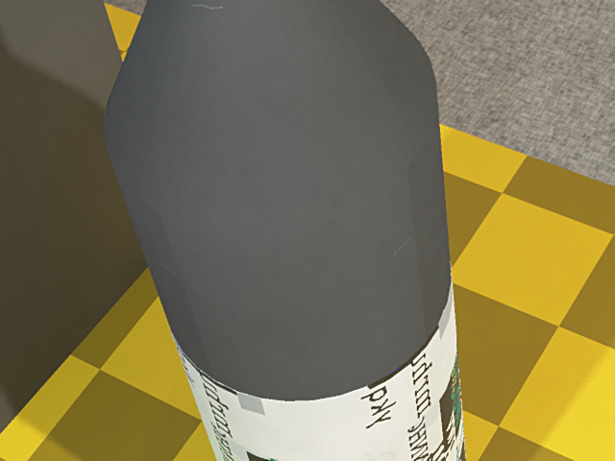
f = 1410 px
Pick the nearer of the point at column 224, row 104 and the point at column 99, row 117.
the point at column 224, row 104

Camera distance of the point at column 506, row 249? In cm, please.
61.9 cm

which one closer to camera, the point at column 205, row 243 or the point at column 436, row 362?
the point at column 205, row 243

